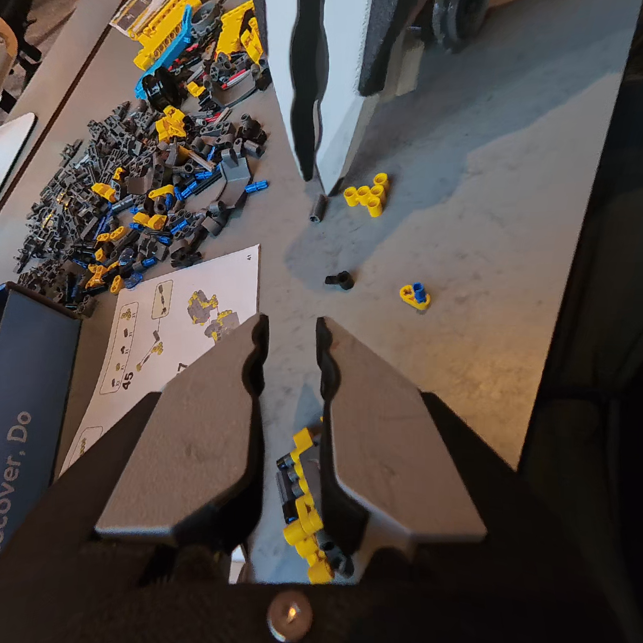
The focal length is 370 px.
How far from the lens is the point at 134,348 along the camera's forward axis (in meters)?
0.250

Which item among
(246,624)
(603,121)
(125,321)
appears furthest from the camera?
(125,321)

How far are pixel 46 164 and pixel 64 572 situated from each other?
1.753ft

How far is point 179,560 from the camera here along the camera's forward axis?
0.054 meters

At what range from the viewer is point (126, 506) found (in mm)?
62

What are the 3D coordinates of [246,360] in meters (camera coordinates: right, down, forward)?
(-0.022, 0.012, 0.104)

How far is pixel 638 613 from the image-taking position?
0.165 m

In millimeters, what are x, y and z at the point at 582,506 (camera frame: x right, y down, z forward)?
(134, 97, 196)

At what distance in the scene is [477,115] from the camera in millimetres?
224

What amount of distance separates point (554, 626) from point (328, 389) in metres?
0.067

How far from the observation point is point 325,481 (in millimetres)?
73

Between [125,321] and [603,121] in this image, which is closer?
[603,121]

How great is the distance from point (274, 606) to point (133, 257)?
0.297m

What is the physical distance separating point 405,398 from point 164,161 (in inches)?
11.32

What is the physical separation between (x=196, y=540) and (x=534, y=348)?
0.492 ft

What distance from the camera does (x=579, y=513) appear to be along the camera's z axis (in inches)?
7.67

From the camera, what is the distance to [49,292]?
308 millimetres

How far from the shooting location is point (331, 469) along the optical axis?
7.3 centimetres

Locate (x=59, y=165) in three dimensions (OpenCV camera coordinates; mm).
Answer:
(-303, -177, 426)

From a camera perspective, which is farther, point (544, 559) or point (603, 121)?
point (603, 121)

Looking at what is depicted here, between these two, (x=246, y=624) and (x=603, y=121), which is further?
(x=603, y=121)

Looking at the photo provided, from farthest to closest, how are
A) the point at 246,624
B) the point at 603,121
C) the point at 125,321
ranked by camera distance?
the point at 125,321 > the point at 603,121 > the point at 246,624

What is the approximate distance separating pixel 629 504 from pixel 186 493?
214mm
